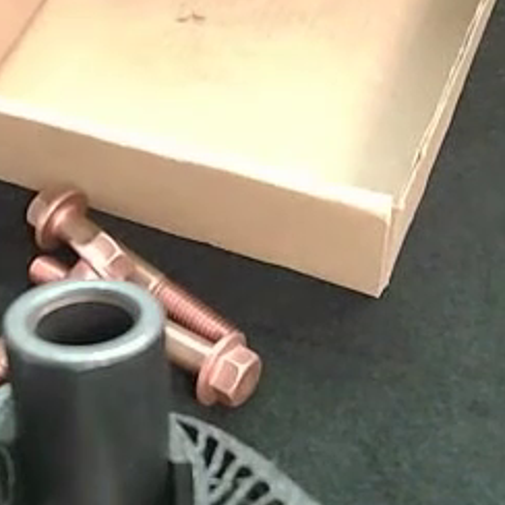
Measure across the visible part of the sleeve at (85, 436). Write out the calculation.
True span ~ 1.9 cm
Opposite edges: (15, 439), (168, 433)
Span in pixels = sqrt((168 - 15)**2 + (439 - 433)**2) = 153 px
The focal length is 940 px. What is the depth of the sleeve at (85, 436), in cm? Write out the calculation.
Distance from the camera = focal length * true span / span in pixels = 940 * 1.9 / 153 = 11.7 cm
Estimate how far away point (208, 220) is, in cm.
27.7
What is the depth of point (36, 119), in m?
0.271
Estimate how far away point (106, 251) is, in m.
0.274
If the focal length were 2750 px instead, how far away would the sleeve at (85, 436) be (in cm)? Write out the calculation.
Distance from the camera = focal length * true span / span in pixels = 2750 * 1.9 / 153 = 34.2 cm
